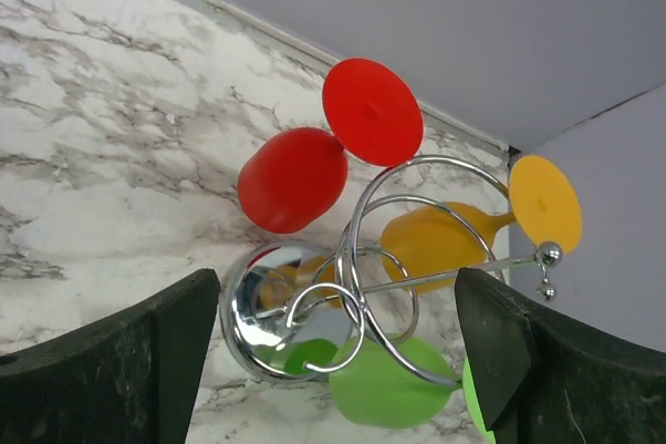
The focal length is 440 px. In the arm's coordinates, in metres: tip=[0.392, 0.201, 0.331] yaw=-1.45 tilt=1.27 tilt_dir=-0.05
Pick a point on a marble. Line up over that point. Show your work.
Marble: pixel (138, 103)
Going straight down, the gripper lands at: (178, 342)
Gap right in the image ≈ -0.069 m
Gap up in the image ≈ 0.231 m
Image right, in the arm's axes = (cos(yaw), sin(yaw)) = (cos(-1.45), sin(-1.45)) = (0.121, -0.993)
Image up, in the arm's axes = (-sin(yaw), cos(yaw)) = (0.993, 0.121)
Move = gap right × image right + gap up × image up = -0.069 × (0.121, -0.993) + 0.231 × (0.993, 0.121) = (0.221, 0.096) m
Target = tip + move = (0.392, 0.201) + (0.221, 0.096) = (0.613, 0.297) m
Length of the move = √(0.221² + 0.096²) = 0.241 m
Lined up already (within 0.02 m)? 0.241 ≥ 0.02, so no
